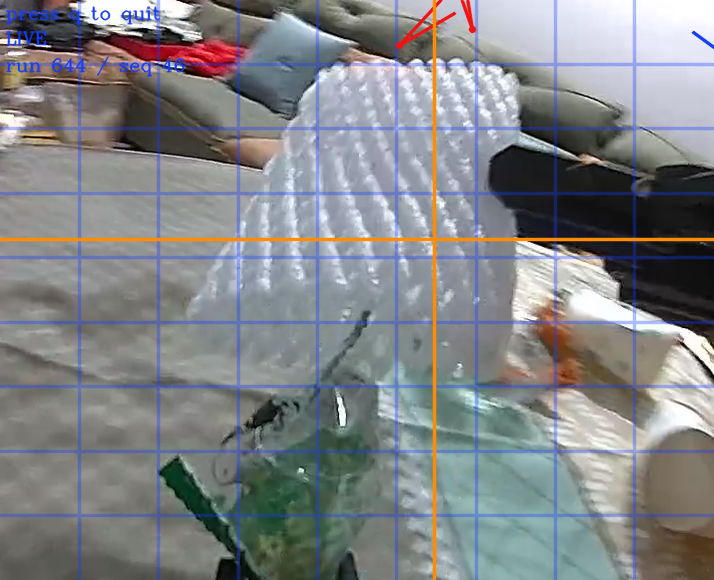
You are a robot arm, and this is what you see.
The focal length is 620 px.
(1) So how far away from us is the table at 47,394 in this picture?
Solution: 18.7 cm
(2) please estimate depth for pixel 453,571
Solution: 19.2 cm
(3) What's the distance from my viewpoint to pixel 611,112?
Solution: 171.4 cm
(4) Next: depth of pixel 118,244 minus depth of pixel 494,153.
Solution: 11.5 cm
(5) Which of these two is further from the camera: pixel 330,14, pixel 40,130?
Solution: pixel 330,14
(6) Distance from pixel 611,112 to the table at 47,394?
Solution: 185.7 cm
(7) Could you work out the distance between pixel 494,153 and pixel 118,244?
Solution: 19.4 cm
